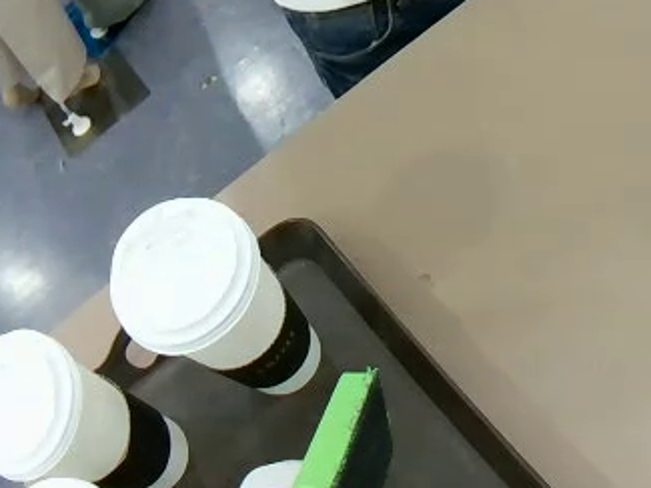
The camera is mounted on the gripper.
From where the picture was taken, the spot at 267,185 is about 0.62 m away.
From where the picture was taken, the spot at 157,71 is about 2.01 m away.
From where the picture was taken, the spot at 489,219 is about 0.54 m away.
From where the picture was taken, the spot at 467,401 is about 0.47 m away.
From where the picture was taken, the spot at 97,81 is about 2.05 m away.
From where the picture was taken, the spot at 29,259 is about 1.86 m away.
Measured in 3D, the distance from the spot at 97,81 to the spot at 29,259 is 0.56 m.
